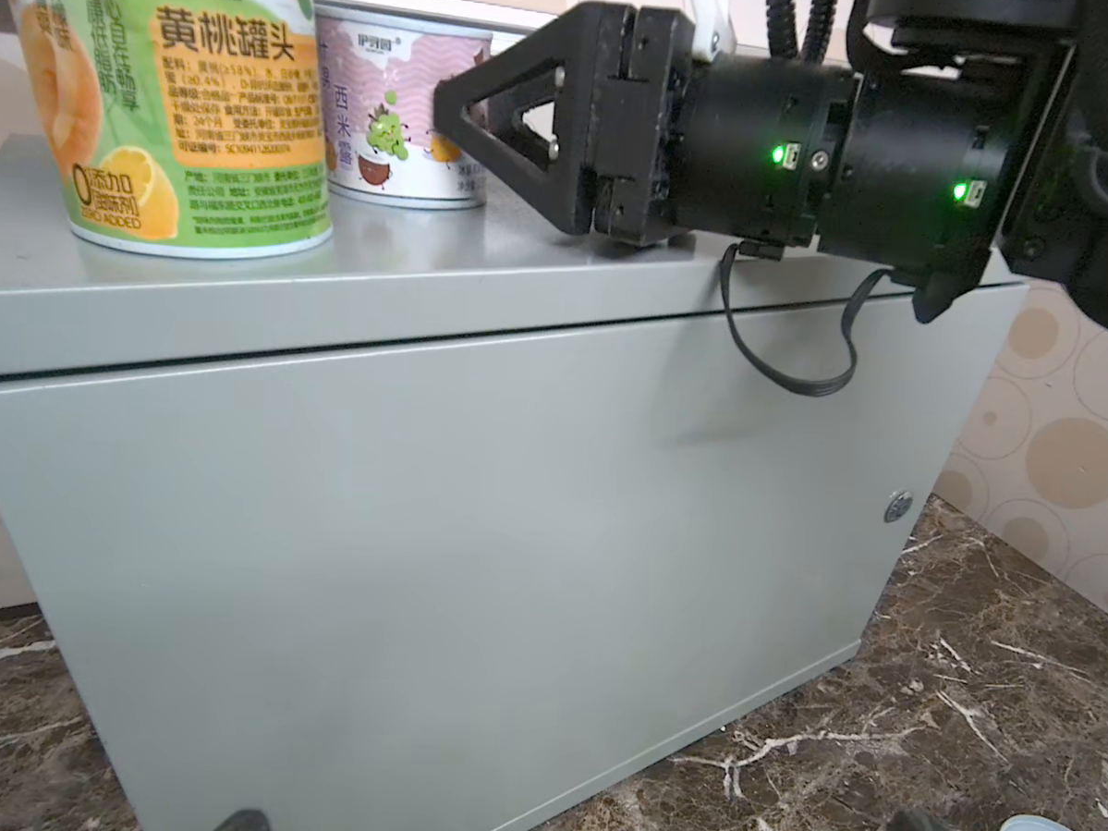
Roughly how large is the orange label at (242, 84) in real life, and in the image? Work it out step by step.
Real span ~ 4.2 cm
Opposite edges: (160, 91), (317, 79)
Span in the image = sqrt((317 - 160)**2 + (91 - 79)**2) = 157 px
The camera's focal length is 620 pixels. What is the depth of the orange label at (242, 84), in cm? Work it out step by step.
Depth = focal length * real span / span in the image = 620 * 4.2 / 157 = 16.6 cm
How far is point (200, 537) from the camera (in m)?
0.200
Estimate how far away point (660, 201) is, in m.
0.222
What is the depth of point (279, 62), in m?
0.169
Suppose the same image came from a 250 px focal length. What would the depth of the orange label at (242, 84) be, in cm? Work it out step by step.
Depth = focal length * real span / span in the image = 250 * 4.2 / 157 = 6.7 cm
